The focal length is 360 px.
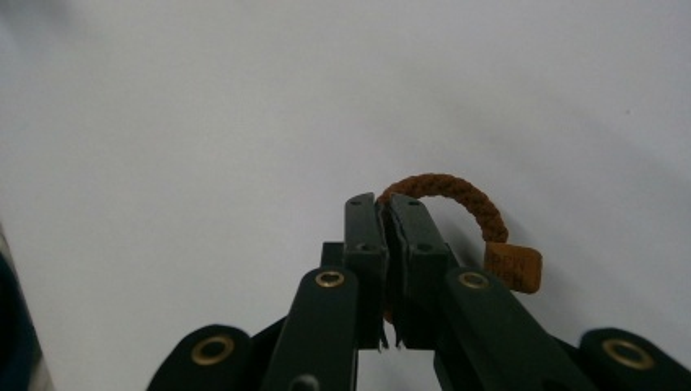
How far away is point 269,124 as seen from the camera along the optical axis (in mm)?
179

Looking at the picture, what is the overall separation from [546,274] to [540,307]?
12 mm

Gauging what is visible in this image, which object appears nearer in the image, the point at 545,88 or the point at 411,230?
the point at 411,230

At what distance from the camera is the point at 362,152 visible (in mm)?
162

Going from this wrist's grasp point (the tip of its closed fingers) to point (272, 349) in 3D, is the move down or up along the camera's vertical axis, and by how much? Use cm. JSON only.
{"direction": "down", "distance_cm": 2.2}

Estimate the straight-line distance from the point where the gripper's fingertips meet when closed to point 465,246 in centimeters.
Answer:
4.0

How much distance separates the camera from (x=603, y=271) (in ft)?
0.402

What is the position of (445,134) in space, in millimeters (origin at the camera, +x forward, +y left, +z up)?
(155, -44, 27)

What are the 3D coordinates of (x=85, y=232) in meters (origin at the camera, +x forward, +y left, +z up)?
(0.180, 0.133, -0.019)

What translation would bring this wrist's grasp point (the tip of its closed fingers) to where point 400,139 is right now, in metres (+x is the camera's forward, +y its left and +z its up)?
(0.047, -0.016, 0.032)

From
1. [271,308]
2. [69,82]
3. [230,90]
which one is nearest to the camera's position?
[271,308]

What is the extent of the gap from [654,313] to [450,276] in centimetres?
9.5

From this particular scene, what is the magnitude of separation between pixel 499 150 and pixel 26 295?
23.4 centimetres

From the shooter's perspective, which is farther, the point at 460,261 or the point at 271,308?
the point at 271,308

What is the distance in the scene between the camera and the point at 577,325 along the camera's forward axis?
119 millimetres

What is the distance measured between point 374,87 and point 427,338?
0.130 m

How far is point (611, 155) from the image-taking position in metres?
0.136

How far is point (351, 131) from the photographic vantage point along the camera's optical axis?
167mm

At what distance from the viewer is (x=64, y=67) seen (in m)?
0.235

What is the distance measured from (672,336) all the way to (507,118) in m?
0.094

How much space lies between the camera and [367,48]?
0.602 ft

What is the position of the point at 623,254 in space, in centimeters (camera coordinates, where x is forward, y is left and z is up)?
(12.3, -9.7, -2.1)

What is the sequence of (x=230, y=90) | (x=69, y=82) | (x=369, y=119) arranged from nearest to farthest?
(x=369, y=119) < (x=230, y=90) < (x=69, y=82)

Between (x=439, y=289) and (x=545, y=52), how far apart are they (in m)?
0.140

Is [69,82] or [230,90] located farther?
[69,82]

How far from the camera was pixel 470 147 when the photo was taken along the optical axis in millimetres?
150

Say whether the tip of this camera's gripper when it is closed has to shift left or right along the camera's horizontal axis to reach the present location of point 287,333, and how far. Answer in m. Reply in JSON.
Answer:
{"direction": "left", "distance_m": 0.018}
